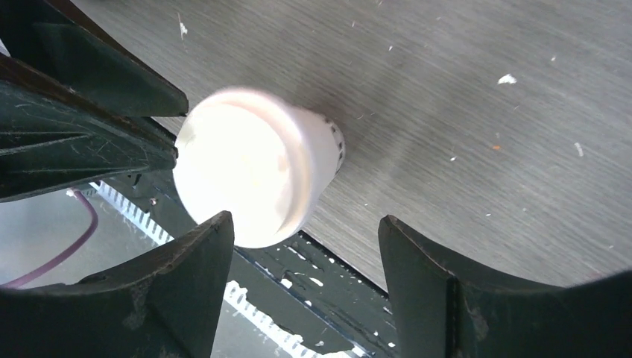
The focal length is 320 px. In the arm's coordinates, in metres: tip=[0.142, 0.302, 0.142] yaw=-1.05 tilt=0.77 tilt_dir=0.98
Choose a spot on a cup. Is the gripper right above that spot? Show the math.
Cup: at (259, 147)
Going straight down, the gripper lands at: (370, 176)
Error right in the picture ≈ -0.026 m
Error up in the picture ≈ 0.032 m
Picture right, in the arm's axes = (cos(yaw), sin(yaw)) = (cos(-1.05), sin(-1.05)) = (0.498, -0.867)
Picture up, in the arm's axes = (-sin(yaw), cos(yaw)) = (0.867, 0.498)
Move = error right * picture right + error up * picture up = -0.026 * (0.498, -0.867) + 0.032 * (0.867, 0.498) = (0.015, 0.038) m
Goal = tip + move = (0.142, 0.302) + (0.015, 0.038) = (0.157, 0.340) m
Distance to move = sqrt(0.015^2 + 0.038^2) = 0.041 m
Lined up (within 0.02 m)? 0.041 >= 0.02, so no
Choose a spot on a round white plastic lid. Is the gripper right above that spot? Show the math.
Round white plastic lid: at (231, 171)
Going straight down, the gripper lands at: (370, 176)
Error right in the picture ≈ -0.044 m
Error up in the picture ≈ 0.020 m
Picture right, in the arm's axes = (cos(yaw), sin(yaw)) = (cos(-1.05), sin(-1.05)) = (0.498, -0.867)
Picture up, in the arm's axes = (-sin(yaw), cos(yaw)) = (0.867, 0.498)
Move = error right * picture right + error up * picture up = -0.044 * (0.498, -0.867) + 0.020 * (0.867, 0.498) = (-0.005, 0.048) m
Goal = tip + move = (0.142, 0.302) + (-0.005, 0.048) = (0.137, 0.350) m
Distance to move = sqrt((-0.005)^2 + 0.048^2) = 0.048 m
Lined up (within 0.02 m)? 0.048 >= 0.02, so no
